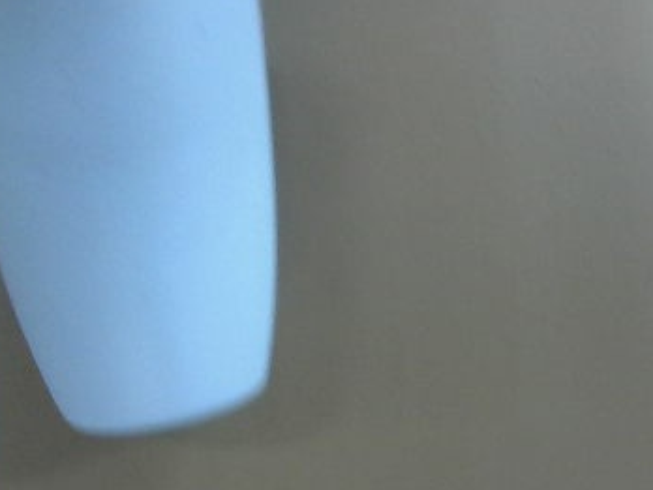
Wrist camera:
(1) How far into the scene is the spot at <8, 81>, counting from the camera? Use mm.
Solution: About 215 mm
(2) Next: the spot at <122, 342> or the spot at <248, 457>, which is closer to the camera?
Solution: The spot at <122, 342>
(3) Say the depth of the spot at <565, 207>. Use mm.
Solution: About 281 mm
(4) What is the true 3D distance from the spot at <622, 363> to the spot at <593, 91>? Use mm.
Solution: About 91 mm
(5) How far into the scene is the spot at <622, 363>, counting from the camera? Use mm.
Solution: About 285 mm
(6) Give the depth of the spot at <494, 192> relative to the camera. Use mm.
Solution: About 278 mm
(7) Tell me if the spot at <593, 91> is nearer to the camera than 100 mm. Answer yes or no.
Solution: No
